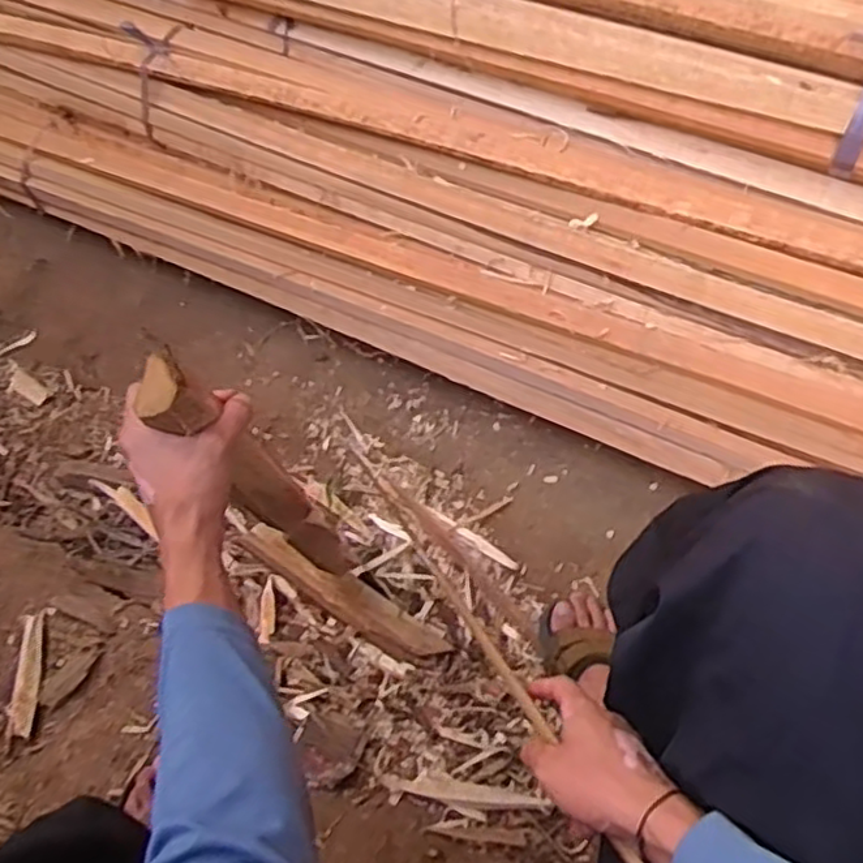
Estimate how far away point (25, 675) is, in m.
0.859
